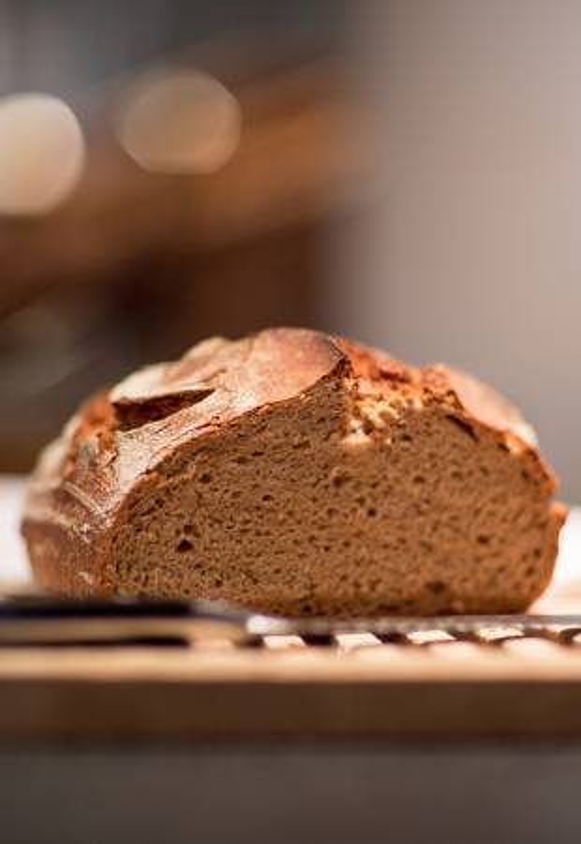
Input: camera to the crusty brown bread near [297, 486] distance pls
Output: Maybe 74.9 cm.
